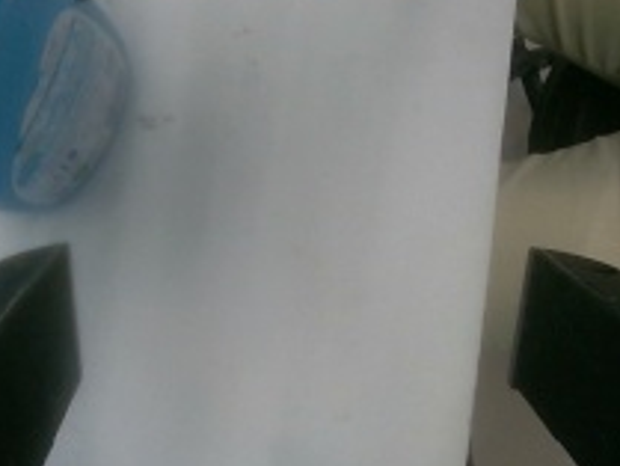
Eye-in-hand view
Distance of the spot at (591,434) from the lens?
I'd say 9.1 centimetres.
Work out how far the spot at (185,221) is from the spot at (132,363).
That's roughly 7.2 centimetres.
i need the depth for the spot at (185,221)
About 29.4 centimetres from the camera.
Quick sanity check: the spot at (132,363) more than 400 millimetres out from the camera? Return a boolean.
false
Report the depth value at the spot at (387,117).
Depth: 30.2 centimetres.
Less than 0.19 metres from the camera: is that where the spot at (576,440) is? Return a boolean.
true
